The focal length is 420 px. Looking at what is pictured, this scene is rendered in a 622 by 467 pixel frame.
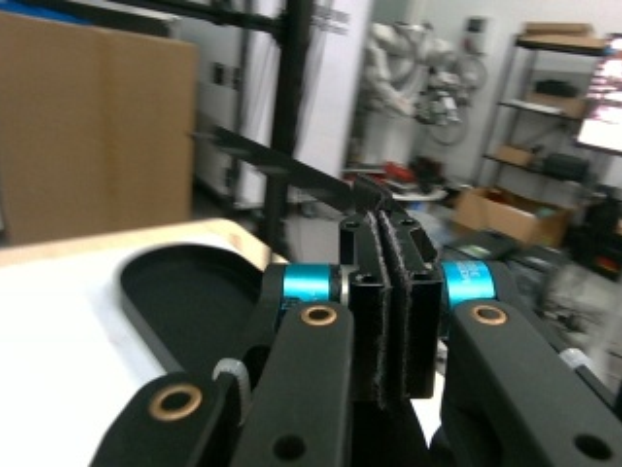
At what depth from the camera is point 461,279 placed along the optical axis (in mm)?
82

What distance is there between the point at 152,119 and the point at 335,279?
6.640 ft

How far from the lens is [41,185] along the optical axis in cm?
176.4

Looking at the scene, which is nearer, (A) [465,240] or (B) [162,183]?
(A) [465,240]

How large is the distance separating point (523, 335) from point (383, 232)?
2.23 inches

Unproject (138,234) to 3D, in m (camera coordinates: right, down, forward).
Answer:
(-0.270, 0.001, 0.680)

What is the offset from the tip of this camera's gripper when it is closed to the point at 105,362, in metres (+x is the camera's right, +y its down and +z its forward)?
(-0.204, 0.113, 0.287)

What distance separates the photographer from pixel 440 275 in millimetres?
82

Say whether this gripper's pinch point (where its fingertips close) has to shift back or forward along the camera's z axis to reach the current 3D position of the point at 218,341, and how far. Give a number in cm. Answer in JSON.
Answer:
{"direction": "forward", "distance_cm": 33.5}

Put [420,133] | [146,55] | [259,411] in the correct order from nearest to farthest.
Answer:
1. [259,411]
2. [146,55]
3. [420,133]

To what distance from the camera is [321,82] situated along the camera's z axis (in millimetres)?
2333

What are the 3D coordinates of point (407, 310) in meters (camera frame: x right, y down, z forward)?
(0.019, 0.015, 0.081)

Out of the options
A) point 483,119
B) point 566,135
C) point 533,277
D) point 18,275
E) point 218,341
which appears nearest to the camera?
point 218,341

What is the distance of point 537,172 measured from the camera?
9.143 ft

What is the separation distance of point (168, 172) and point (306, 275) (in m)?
2.101

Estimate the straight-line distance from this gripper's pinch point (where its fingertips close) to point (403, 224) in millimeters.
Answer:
14

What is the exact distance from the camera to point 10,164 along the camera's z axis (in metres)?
1.673

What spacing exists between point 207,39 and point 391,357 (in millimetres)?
2479

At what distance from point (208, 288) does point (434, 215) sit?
276.1 centimetres

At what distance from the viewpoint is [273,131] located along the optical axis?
1.462 meters

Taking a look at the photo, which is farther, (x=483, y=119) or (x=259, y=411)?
(x=483, y=119)

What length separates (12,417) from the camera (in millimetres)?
335

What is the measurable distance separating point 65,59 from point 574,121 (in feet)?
9.867

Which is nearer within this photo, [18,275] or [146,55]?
[18,275]

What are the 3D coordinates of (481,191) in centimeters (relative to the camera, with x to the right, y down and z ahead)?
(113.4, -27.9, 275.3)

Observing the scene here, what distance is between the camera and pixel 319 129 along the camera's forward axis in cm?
246.2

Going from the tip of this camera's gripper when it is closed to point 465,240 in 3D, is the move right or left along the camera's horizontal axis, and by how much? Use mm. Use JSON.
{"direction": "right", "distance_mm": 605}
